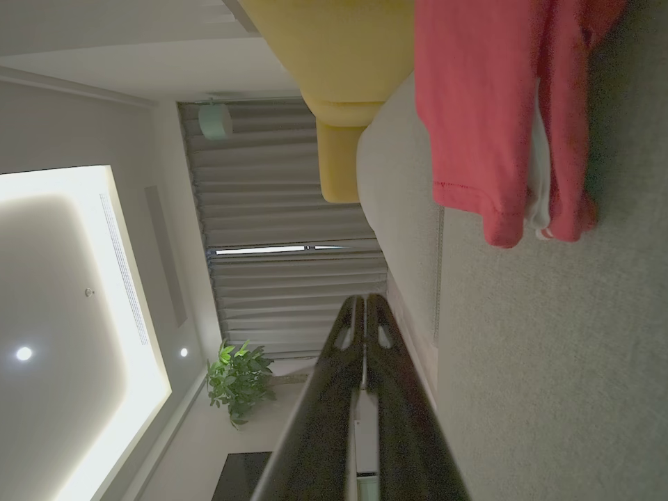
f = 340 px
In the depth comparison of the point at 95,108 and the point at 179,76, the closer one is the point at 179,76.
In the depth comparison of the point at 85,408 and the point at 224,57, the closer one is the point at 224,57.
In the depth comparison of the point at 117,123 and the point at 590,46, the closer one is the point at 590,46.
The point at 255,460 sits 2.75 metres from the camera.
The 3D distance between the point at 255,460 and the point at 85,408 comes to 1.32 metres.
